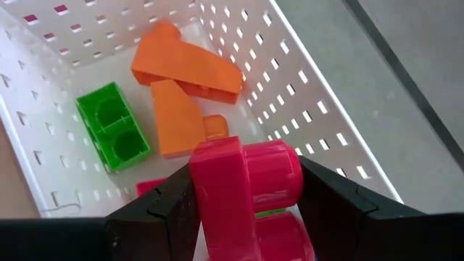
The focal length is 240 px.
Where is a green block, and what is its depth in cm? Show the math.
Position in the image: (123, 147)
Endpoints: (95, 91), (131, 165)
Apparent size = sqrt((131 - 95)^2 + (165 - 91)^2) = 82 px
Physical size ≈ 6.7 cm
Depth = focal length * physical size / apparent size = 240 * 6.7 / 82 = 19.6 cm
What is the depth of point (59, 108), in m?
0.153
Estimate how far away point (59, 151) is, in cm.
12.5
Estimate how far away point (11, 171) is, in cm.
20.2
